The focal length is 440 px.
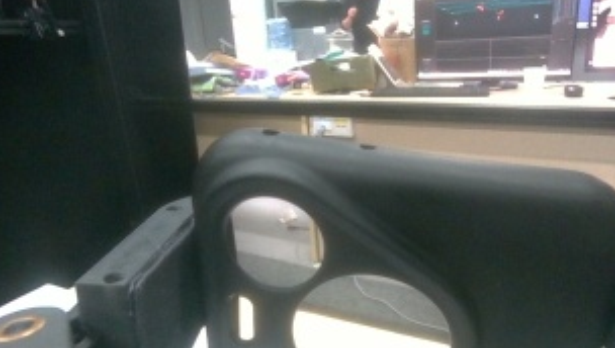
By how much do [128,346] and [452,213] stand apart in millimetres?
56

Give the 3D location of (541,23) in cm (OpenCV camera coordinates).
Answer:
(89.6, -57.9, 161.6)

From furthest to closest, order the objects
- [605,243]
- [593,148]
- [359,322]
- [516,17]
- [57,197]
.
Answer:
1. [516,17]
2. [57,197]
3. [593,148]
4. [359,322]
5. [605,243]

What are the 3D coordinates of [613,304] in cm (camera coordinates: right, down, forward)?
(5.5, 2.3, 7.3)

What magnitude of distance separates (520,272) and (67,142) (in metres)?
1.62

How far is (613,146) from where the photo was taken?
1275 mm

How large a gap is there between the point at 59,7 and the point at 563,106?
150.6 centimetres

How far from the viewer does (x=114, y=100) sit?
1.49 metres

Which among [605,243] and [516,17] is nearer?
[605,243]

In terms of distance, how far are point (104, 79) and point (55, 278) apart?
651mm

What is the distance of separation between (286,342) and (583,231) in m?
0.06

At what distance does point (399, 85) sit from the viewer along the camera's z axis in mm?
1788

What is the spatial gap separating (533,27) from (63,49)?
1.64 m

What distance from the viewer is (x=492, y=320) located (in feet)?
0.25

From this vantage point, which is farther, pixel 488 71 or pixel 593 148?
pixel 488 71

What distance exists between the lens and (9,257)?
1349mm

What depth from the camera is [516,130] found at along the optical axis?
4.633 ft

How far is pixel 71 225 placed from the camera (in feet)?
4.93

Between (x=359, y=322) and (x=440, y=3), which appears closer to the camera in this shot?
(x=359, y=322)

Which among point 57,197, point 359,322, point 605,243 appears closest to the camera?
point 605,243

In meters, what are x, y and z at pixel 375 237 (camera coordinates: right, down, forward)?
(0.012, 0.011, 0.075)

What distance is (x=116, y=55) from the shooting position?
1.47 meters

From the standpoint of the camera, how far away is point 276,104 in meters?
1.35
